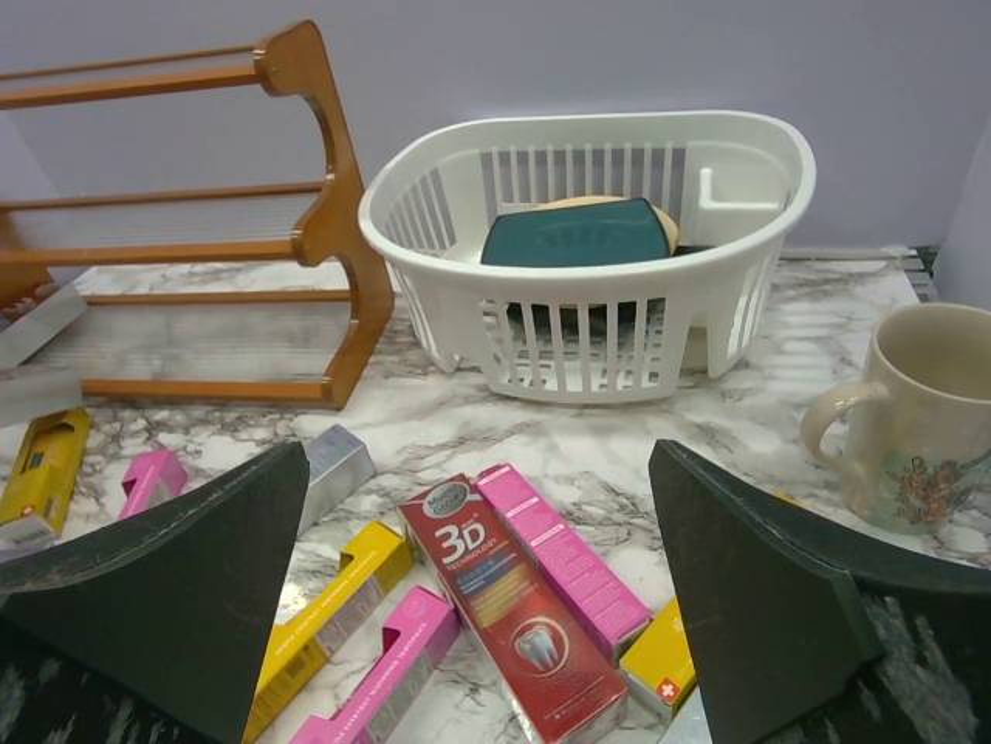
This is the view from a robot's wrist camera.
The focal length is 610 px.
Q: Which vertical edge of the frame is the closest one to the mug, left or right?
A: Right
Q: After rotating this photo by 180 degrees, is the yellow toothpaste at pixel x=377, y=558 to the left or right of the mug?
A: Right
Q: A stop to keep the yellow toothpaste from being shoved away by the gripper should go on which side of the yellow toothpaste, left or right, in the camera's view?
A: Left
